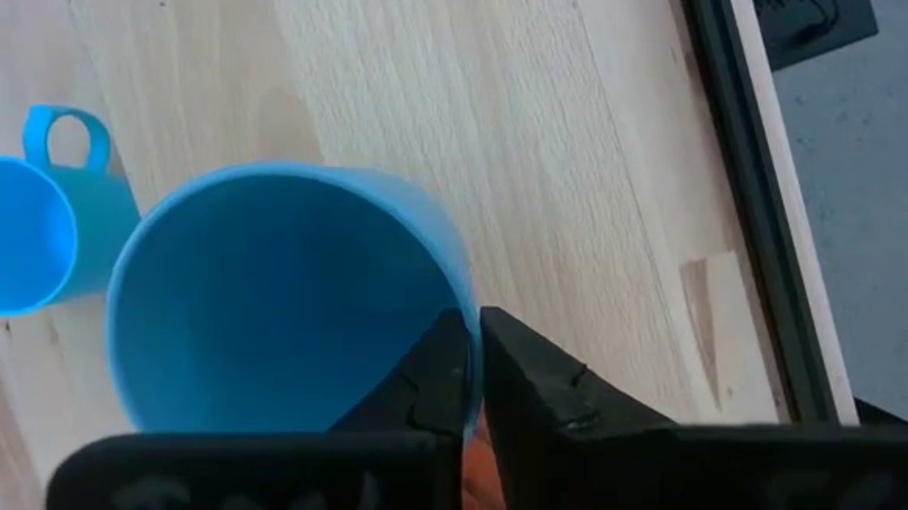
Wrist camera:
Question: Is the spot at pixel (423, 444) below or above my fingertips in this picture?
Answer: below

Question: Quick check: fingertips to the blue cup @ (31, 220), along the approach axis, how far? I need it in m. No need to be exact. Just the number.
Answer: 0.22

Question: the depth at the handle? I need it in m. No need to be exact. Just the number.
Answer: 0.28

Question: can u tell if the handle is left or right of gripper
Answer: left

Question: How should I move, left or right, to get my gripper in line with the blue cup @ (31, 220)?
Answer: left

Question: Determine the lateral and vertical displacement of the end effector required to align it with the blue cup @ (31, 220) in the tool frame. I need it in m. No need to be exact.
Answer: left by 0.27 / down by 0.05

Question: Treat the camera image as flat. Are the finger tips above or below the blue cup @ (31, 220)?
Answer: below

